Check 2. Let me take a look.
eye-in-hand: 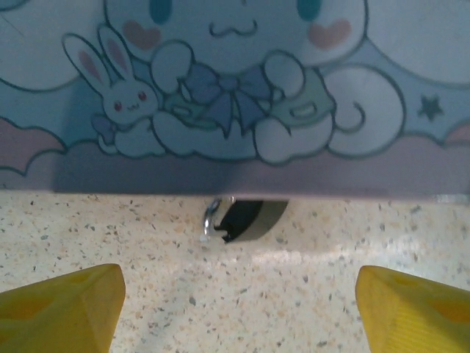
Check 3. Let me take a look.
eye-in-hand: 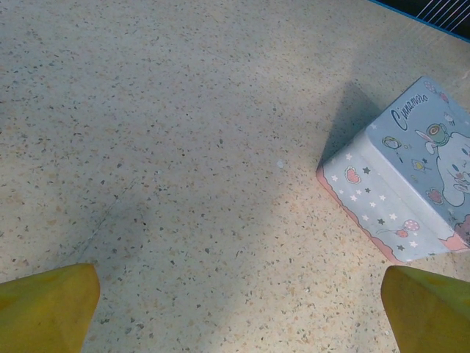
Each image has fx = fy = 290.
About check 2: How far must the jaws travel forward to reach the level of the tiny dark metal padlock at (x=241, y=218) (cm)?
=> Approximately 3.2 cm.
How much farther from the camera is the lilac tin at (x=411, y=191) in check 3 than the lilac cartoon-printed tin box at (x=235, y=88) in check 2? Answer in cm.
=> 15.9 cm.
